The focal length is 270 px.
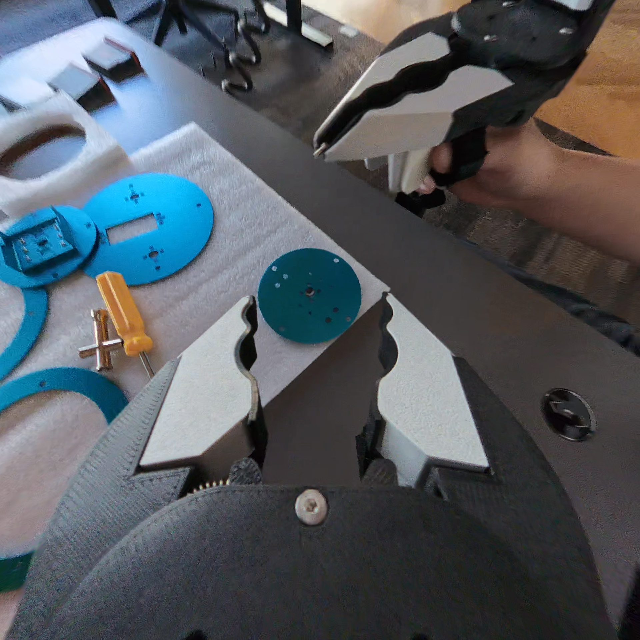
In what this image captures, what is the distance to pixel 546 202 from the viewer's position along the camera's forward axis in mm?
224

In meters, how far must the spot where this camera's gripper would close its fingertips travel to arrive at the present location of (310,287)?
0.062

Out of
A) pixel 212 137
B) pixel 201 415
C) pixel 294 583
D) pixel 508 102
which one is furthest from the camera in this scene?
pixel 212 137

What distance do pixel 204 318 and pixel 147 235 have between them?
9.7cm

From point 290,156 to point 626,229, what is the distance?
30.5 cm

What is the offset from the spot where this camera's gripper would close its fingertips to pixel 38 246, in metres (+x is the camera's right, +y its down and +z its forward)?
(-0.230, -0.046, 0.067)

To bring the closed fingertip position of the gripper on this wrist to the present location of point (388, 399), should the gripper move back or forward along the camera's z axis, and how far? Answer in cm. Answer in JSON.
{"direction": "back", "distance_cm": 7.7}

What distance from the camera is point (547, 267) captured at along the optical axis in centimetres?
107.3

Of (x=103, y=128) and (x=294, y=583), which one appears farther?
(x=103, y=128)

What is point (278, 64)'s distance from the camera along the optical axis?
1.522 m

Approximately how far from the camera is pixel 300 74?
1.494 m

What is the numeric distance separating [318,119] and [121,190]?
4.728 feet

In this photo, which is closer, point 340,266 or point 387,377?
point 387,377

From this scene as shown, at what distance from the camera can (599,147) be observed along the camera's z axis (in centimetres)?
133.6

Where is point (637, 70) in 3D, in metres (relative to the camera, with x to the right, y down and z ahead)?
(1.876, -1.471, 1.585)

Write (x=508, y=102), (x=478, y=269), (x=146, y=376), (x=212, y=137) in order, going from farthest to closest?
(x=212, y=137) → (x=478, y=269) → (x=146, y=376) → (x=508, y=102)

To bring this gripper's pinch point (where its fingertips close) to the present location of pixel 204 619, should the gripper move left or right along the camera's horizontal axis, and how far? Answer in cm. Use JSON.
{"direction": "left", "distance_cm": 1.6}

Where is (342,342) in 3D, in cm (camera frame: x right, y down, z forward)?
(1.7, 1.7, 20.3)

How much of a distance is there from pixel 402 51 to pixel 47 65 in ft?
1.459

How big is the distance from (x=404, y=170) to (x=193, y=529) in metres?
0.192

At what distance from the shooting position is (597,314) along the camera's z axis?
1.121 feet

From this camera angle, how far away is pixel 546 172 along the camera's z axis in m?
0.198

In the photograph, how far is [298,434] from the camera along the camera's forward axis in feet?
0.585

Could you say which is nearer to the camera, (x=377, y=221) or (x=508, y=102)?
(x=508, y=102)

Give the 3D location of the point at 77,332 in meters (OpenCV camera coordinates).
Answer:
(-0.180, 0.009, 0.200)

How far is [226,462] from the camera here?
0.068m

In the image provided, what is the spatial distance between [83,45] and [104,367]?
44.4cm
